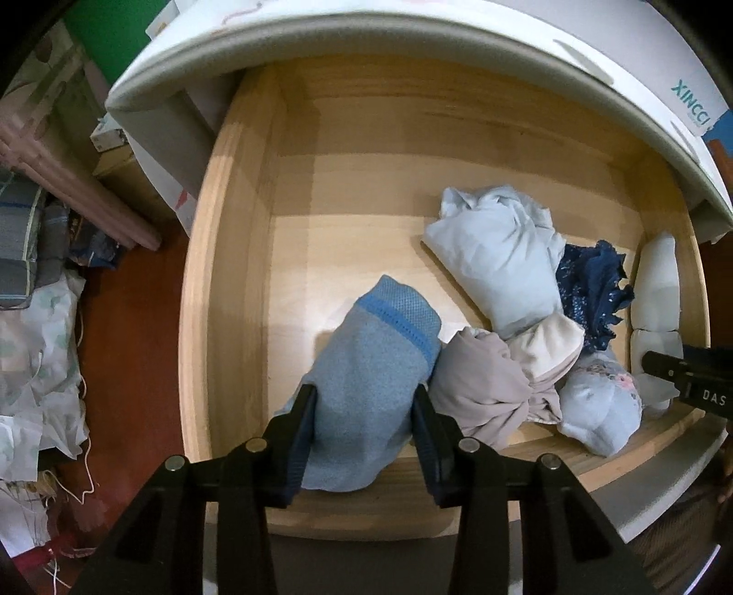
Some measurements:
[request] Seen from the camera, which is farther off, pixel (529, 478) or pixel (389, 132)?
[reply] Pixel (389, 132)
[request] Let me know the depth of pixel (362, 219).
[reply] 0.19 m
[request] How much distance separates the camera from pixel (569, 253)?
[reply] 0.15 m
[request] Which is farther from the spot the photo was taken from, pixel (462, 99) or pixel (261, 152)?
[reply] Pixel (462, 99)
